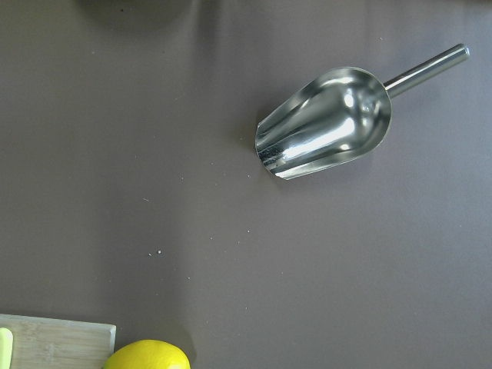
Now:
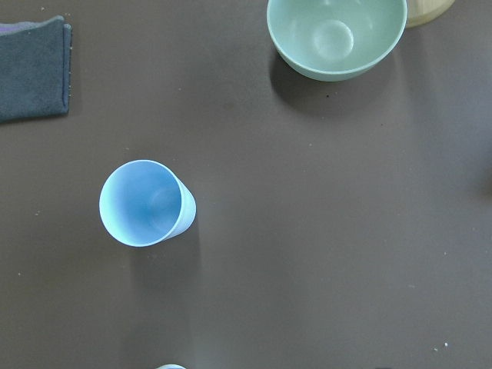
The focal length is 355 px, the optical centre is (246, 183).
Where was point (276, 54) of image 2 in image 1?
out of view
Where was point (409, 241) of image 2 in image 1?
[155, 161]
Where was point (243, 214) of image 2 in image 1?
[11, 102]
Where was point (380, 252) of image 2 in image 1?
[128, 165]
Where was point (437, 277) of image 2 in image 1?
[169, 196]
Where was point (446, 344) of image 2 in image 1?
[159, 252]
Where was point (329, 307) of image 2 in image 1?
[69, 202]
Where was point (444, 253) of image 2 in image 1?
[181, 178]
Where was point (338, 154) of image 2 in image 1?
[116, 68]
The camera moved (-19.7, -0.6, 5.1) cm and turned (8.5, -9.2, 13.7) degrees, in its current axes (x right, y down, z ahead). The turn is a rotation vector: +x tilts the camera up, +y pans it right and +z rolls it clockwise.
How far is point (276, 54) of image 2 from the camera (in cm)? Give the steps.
Same point in image 1: out of view, so can't triangulate
Depth by eye: about 40.8 cm
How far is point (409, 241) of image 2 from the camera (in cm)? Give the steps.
Same point in image 1: (155, 161)
Lens distortion: small
With the camera's turn undone = (155, 161) rotated by (-8.5, 9.2, -13.7) degrees = (217, 228)
Parallax in x = 217 - 409 = -192 px
Pixels from centre = 217 - 246 = -29 px
Depth = (focal length * move right - pixels from centre * move ahead) / parallax = (355 * (-19.7) - (-29) * 5.1) / (-192) = (-6993.5 - (-147.9)) / (-192) = -6845.6 / (-192) = 35.7 cm
